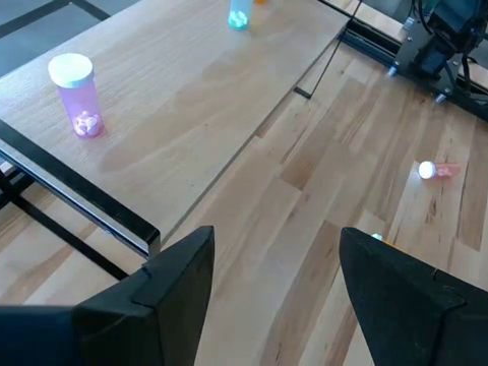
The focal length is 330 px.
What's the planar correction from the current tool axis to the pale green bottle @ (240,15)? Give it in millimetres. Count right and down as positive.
(-25, -108)
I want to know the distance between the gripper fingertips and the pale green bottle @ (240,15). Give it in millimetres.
323
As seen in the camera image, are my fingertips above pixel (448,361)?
yes
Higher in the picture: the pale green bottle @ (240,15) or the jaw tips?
the pale green bottle @ (240,15)
